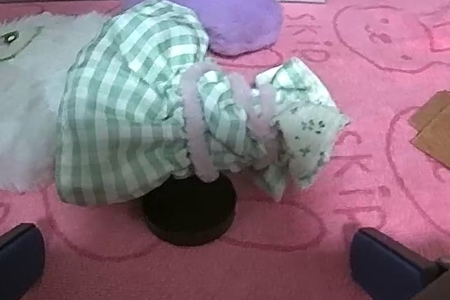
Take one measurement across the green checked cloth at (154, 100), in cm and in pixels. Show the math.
Actual span ≈ 8.8 cm
Endpoints: (60, 104), (330, 95)
Span in the image = √((330 - 60)² + (104 - 95)²) = 270 px
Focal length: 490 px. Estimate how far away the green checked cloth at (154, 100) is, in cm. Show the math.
Depth = focal length · actual span / span in the image = 490 · 8.8 / 270 = 16.0 cm
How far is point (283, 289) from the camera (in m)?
0.149
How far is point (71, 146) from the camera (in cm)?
14.7
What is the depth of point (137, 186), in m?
0.150
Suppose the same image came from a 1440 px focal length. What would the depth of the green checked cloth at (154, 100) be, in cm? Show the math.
Depth = focal length · actual span / span in the image = 1440 · 8.8 / 270 = 46.9 cm
